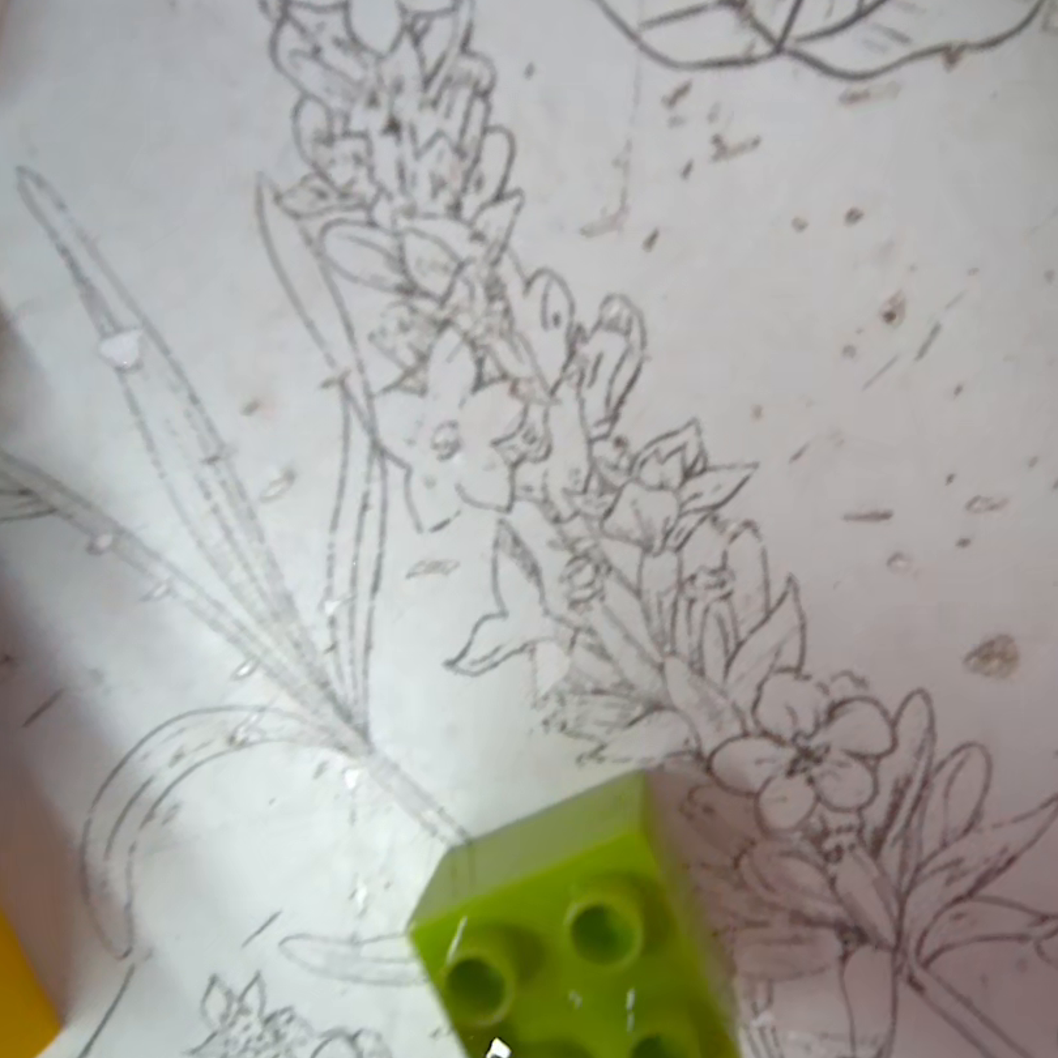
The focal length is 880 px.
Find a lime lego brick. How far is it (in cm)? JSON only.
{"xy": [564, 941], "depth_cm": 10.1}
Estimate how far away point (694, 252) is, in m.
0.11
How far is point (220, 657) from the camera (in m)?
0.12
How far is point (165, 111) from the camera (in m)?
0.11
